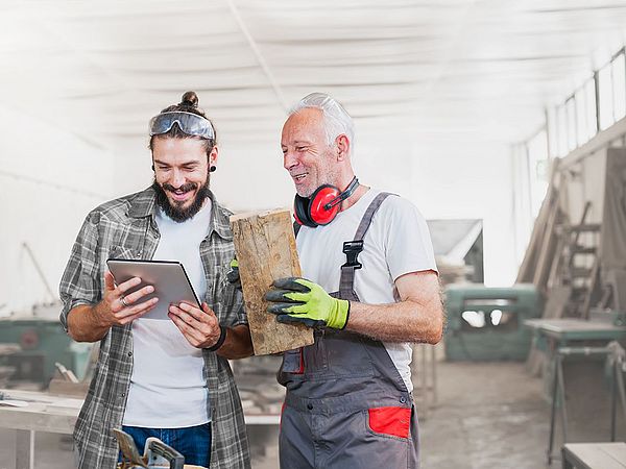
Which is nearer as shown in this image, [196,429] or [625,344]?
[196,429]

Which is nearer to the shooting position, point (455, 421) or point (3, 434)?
point (3, 434)

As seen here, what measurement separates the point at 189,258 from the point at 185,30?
2.55m

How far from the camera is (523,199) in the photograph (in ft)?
13.9

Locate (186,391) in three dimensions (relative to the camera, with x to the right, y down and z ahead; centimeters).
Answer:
(-30, 37, 181)

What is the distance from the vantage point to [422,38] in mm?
4145

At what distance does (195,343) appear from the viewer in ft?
5.66

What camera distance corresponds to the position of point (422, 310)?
1574 mm

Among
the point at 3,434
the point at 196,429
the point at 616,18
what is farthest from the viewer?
the point at 616,18

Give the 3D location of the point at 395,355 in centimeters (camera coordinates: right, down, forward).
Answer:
(18, 27, 169)

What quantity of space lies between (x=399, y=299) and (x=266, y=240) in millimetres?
328

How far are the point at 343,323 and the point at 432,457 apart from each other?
288 cm

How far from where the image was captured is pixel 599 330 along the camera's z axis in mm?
4125

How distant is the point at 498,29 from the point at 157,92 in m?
1.89

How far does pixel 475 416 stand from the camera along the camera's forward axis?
4348 millimetres

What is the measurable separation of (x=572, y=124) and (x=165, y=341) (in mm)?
3035

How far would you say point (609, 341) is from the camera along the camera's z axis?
13.5 ft

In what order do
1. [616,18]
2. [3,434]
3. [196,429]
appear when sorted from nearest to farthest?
[196,429] → [3,434] → [616,18]

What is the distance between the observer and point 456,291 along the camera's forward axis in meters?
4.24

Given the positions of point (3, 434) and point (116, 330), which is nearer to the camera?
point (116, 330)

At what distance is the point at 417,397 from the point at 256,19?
222 centimetres

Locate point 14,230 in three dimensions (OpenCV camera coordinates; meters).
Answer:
(-1.73, -0.02, 4.47)

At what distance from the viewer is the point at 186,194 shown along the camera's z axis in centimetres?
185
